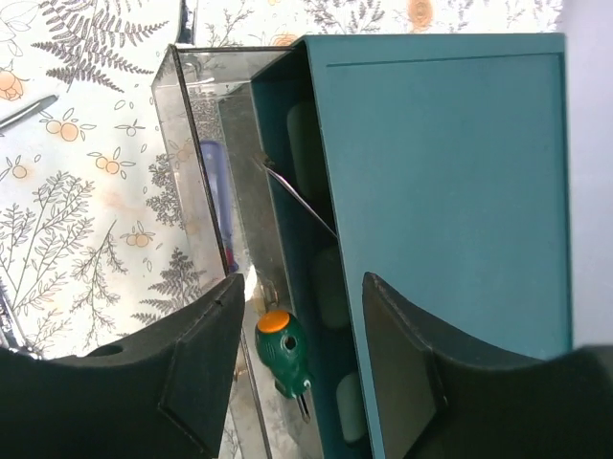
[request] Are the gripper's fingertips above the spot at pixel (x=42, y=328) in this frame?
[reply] Yes.
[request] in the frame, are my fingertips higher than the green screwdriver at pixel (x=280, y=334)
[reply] Yes.
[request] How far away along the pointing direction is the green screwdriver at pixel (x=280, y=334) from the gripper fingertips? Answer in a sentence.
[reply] The along-axis distance from the fingertips to the green screwdriver at pixel (x=280, y=334) works out to 2.1 cm.
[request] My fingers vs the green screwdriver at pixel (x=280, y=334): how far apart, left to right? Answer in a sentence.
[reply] The sideways correction needed to align the end effector with the green screwdriver at pixel (x=280, y=334) is 1.5 cm to the left.
